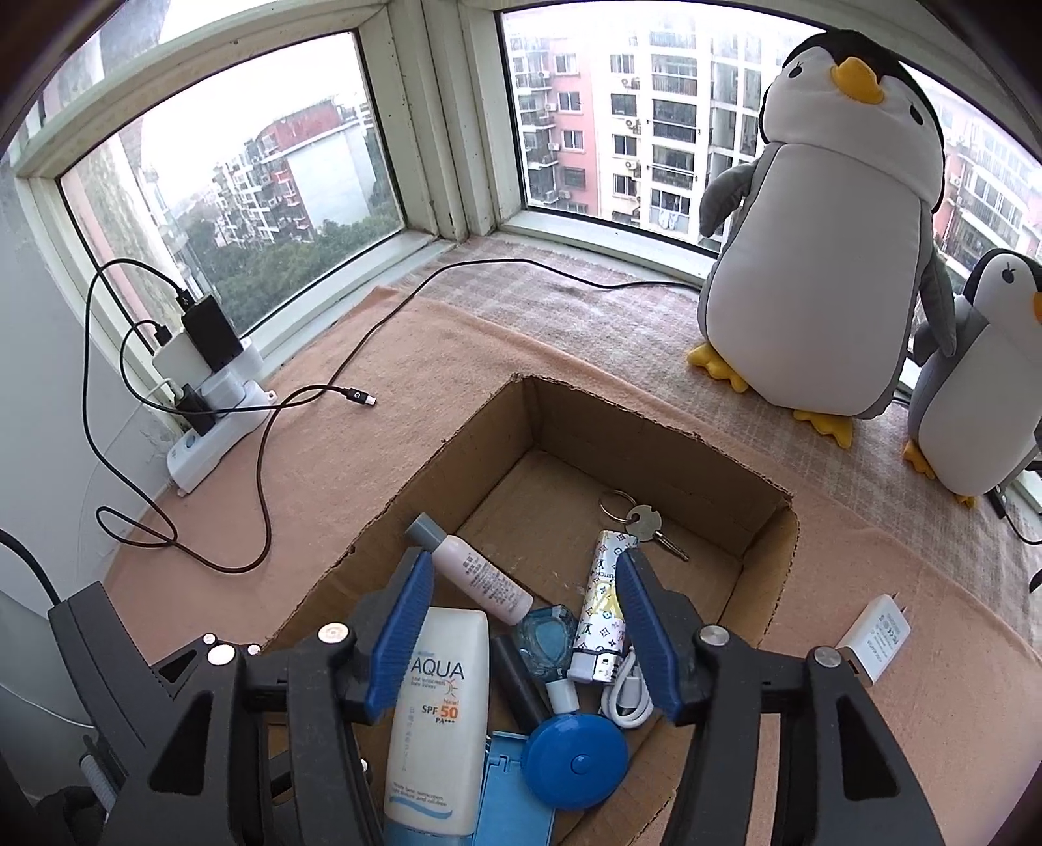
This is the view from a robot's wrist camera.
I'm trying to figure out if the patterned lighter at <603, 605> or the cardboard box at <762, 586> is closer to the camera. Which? The cardboard box
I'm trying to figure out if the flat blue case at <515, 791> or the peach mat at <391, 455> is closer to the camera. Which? The flat blue case
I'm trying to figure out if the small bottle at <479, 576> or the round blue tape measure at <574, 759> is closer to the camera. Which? The round blue tape measure
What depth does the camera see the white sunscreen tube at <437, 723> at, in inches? 5.7in
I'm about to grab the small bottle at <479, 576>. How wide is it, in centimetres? 2.0cm
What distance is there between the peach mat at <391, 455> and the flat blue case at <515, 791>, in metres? 0.229m
